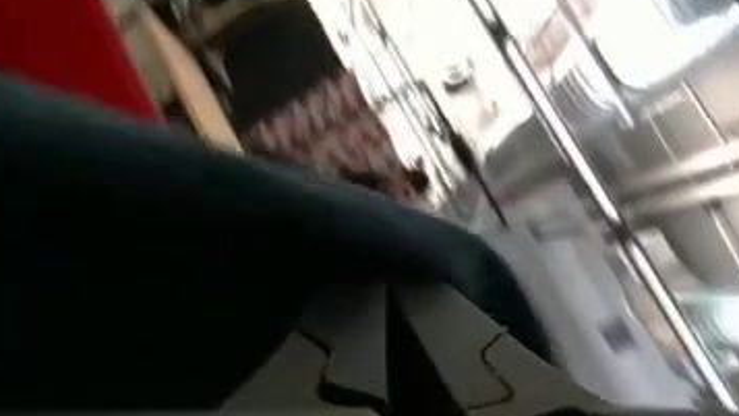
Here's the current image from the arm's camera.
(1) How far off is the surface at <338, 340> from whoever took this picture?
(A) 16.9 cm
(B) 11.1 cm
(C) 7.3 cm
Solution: C
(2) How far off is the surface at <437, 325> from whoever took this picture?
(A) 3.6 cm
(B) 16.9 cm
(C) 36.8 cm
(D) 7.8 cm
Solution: D
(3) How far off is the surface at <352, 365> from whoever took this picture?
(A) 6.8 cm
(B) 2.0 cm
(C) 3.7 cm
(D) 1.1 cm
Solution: A
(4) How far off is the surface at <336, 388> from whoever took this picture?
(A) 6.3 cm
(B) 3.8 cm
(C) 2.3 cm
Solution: A
